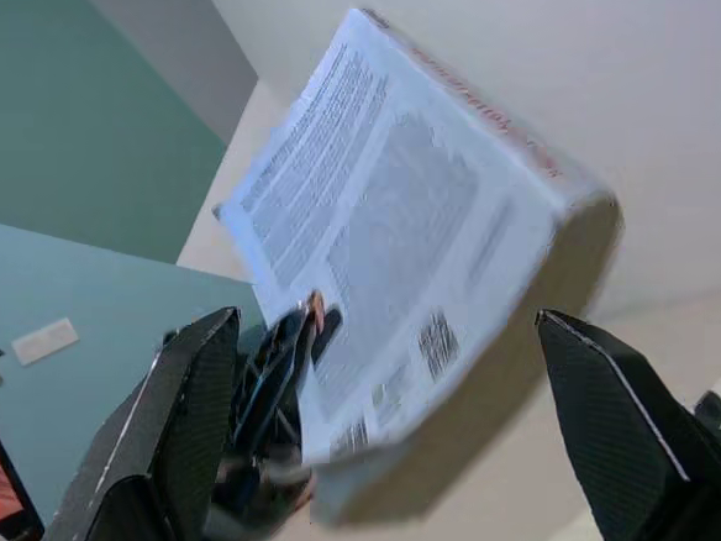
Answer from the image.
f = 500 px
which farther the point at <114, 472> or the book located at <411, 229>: The book located at <411, 229>.
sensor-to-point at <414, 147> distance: 21 cm.
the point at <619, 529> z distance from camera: 8 cm.
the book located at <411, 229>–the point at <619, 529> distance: 13 cm.
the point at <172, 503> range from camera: 7 cm.
